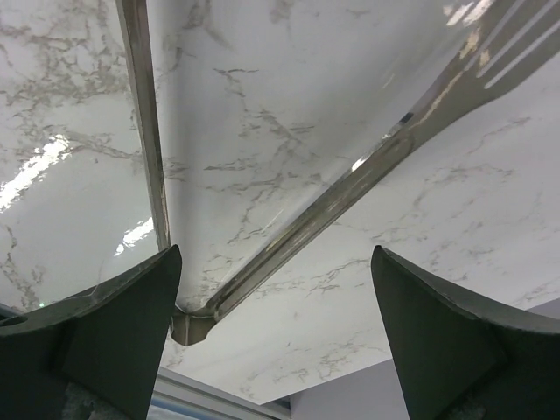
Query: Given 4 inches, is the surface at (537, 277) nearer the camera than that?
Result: Nope
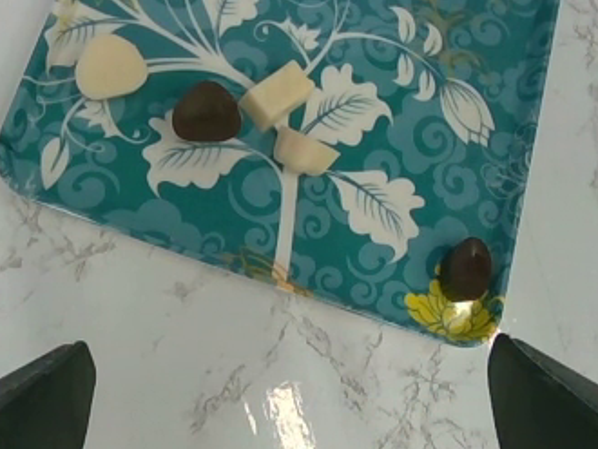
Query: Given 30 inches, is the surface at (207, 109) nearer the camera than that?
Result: Yep
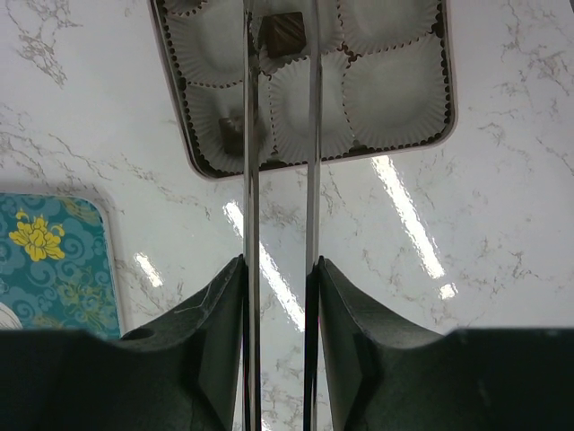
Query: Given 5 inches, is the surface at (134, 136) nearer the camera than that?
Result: Nope
